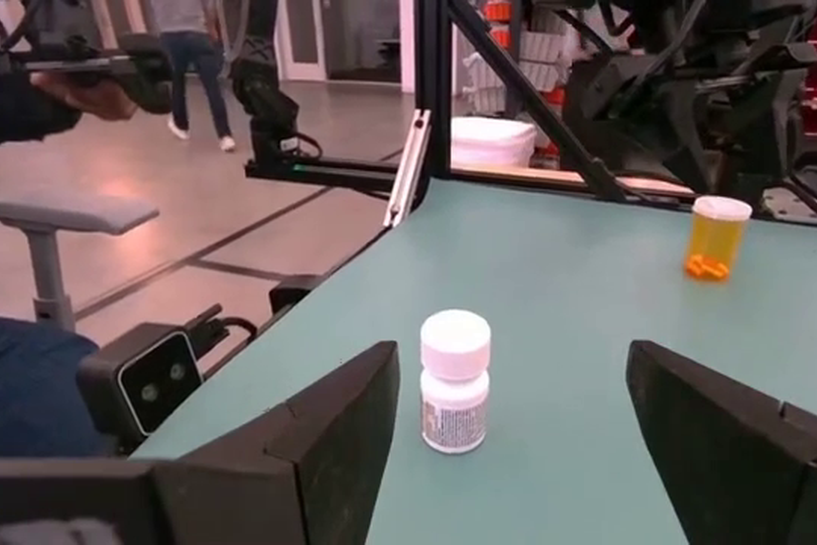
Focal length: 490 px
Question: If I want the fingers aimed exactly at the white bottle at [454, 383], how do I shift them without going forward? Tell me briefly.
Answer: Adjust 1.6 centimeters to the left and 7.5 centimeters down.

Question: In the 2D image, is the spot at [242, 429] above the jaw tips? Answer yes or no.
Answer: No.

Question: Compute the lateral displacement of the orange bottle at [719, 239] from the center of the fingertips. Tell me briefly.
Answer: I'd say 20.5 centimeters to the right.

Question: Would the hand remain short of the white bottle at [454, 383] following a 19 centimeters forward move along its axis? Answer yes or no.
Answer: no

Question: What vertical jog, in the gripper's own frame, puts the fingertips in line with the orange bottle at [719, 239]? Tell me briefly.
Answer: Move the gripper 6.2 centimeters down.

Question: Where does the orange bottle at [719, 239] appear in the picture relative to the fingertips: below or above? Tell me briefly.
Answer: In the picture, the orange bottle at [719, 239] is above the fingertips.

